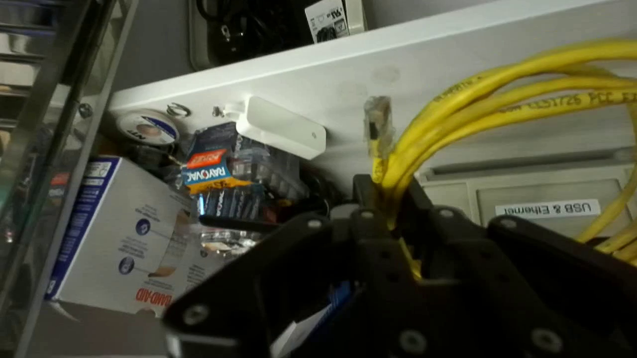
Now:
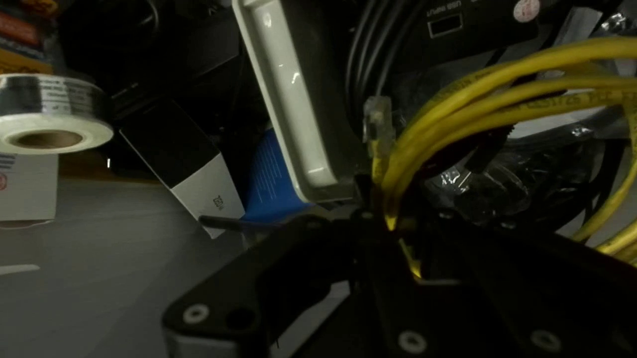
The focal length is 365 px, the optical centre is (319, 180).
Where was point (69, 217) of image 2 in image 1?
hidden
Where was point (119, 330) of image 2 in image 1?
out of view
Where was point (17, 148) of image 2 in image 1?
hidden
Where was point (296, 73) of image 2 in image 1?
hidden
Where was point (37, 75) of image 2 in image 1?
hidden
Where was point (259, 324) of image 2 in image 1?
on the gripper
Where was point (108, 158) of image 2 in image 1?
hidden
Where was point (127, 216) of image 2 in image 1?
hidden
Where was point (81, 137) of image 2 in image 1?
hidden
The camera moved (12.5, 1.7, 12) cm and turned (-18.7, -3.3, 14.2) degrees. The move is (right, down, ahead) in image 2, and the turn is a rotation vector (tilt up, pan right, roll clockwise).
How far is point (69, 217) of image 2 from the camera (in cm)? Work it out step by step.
Same point in image 1: hidden, so can't triangulate
Depth by eye: about 31.0 cm
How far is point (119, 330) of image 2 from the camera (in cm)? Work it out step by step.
Same point in image 1: out of view, so can't triangulate
Depth by eye: about 33.7 cm
